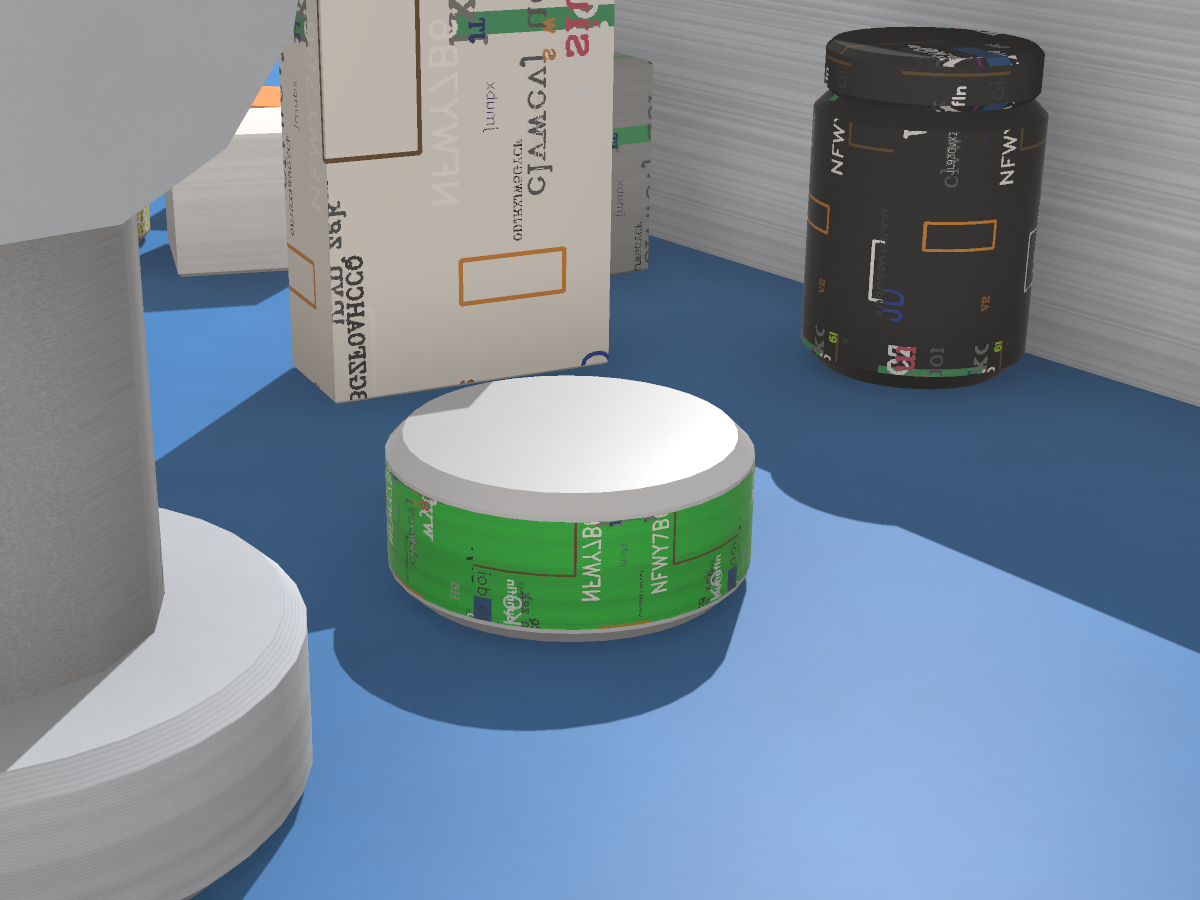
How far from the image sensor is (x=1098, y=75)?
1.845ft

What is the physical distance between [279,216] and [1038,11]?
0.893 ft

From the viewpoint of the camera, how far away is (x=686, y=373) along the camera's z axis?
0.582m

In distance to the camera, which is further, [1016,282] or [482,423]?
[1016,282]

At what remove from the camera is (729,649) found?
409 millimetres

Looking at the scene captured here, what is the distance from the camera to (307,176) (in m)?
0.541

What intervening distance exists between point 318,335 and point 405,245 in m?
0.038

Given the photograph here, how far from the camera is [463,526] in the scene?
40.3cm

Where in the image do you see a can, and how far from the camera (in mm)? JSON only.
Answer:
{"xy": [569, 507], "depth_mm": 397}

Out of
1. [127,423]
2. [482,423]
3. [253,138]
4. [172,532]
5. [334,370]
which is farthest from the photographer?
[253,138]

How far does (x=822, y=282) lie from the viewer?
57.3 centimetres

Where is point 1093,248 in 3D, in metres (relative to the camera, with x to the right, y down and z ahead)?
(0.151, -0.062, 0.577)

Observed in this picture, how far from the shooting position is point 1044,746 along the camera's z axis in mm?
371

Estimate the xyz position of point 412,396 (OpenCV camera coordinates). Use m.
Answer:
(-0.055, -0.016, 0.559)

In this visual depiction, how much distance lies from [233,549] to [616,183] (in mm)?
333

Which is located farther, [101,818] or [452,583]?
[452,583]

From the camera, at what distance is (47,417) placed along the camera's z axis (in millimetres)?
300

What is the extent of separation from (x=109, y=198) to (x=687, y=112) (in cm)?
44.9
